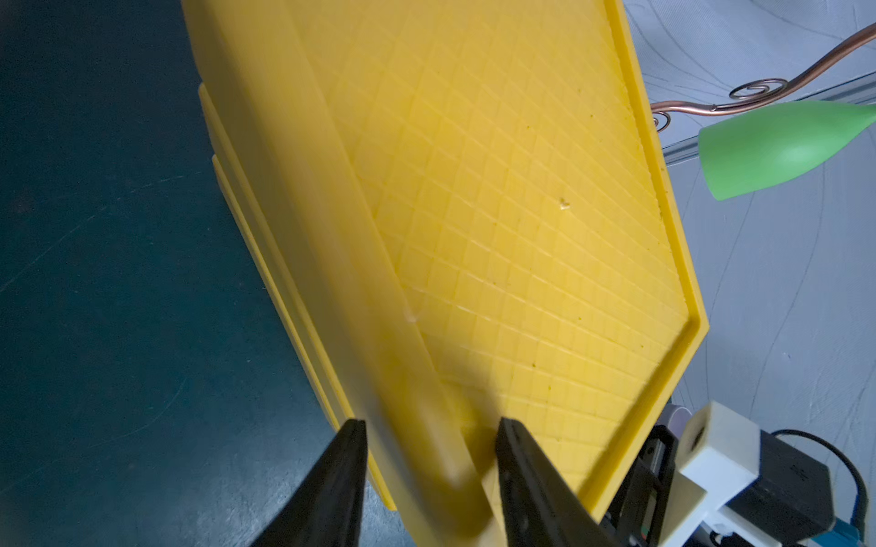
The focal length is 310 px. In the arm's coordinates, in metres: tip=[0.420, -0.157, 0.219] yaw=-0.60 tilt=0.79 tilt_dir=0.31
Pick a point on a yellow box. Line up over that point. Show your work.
Yellow box: pixel (439, 158)
Going straight down, the gripper lands at: (435, 438)
Gap right in the image ≈ -0.008 m
Gap up in the image ≈ 0.078 m
Image right, in the arm's axes = (cos(yaw), sin(yaw)) = (cos(-0.60), sin(-0.60)) = (0.825, -0.565)
Image up, in the arm's axes = (-sin(yaw), cos(yaw)) = (0.565, 0.825)
Move = gap right * image right + gap up * image up = -0.008 * (0.825, -0.565) + 0.078 * (0.565, 0.825) = (0.037, 0.069) m
New position = tip + move = (0.420, -0.157) + (0.037, 0.069) = (0.457, -0.088) m
Distance to move = sqrt(0.037^2 + 0.069^2) = 0.078 m
Already lined up (within 0.02 m)? 0.078 >= 0.02, so no
